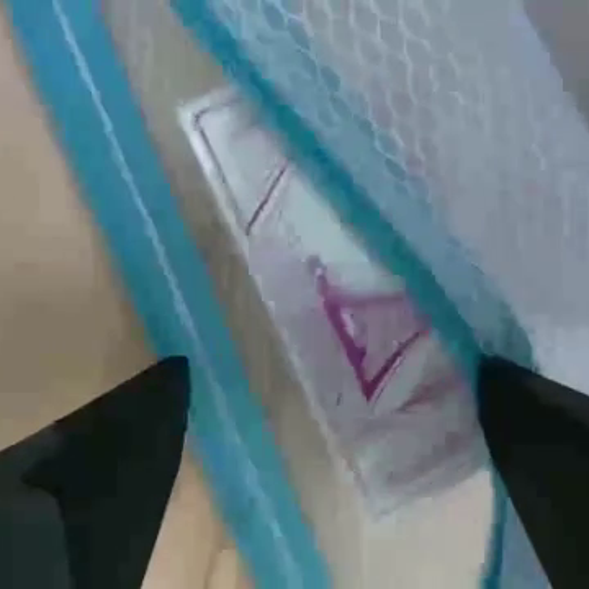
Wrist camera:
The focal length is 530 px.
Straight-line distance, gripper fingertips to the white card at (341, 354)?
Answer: 0.014 m.
